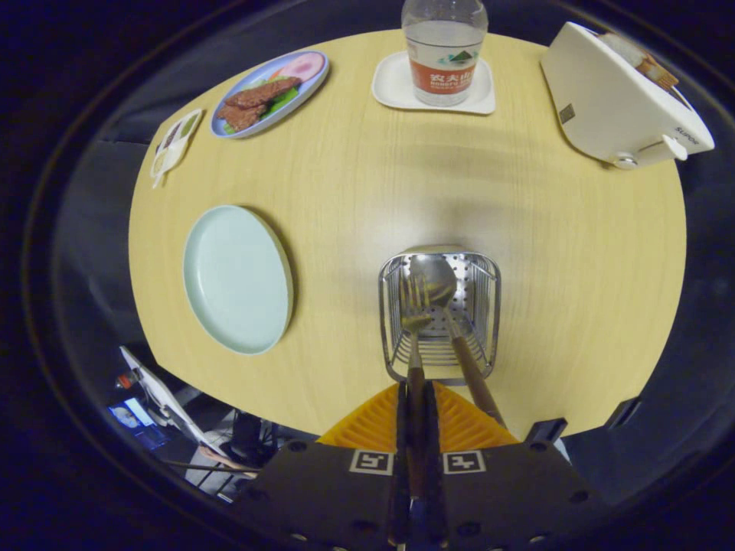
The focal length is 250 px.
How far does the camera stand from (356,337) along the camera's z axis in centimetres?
28.5

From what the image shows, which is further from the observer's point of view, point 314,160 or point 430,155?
point 314,160

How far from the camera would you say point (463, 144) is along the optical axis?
8.20 inches

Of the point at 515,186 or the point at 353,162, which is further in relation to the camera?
the point at 353,162

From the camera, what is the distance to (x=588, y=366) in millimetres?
216

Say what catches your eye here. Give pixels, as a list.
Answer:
- wire cutlery holder [488,306]
- fork [416,321]

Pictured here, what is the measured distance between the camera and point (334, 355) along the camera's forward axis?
298mm

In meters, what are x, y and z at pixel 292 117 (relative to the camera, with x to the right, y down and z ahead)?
(-0.115, -0.234, 0.246)

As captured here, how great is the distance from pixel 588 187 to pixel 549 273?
0.132m

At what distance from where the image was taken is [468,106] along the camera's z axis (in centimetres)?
18.8

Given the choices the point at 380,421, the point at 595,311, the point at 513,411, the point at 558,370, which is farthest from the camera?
the point at 513,411

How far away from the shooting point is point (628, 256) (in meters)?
0.175

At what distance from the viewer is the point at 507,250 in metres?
0.221

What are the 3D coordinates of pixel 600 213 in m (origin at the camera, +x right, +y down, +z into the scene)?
(0.261, -0.088, 0.178)

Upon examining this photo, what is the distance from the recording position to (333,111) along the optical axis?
23.3 centimetres

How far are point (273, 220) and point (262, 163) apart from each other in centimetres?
9.3

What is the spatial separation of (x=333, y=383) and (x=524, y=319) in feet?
0.873

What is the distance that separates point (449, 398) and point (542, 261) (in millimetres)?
201
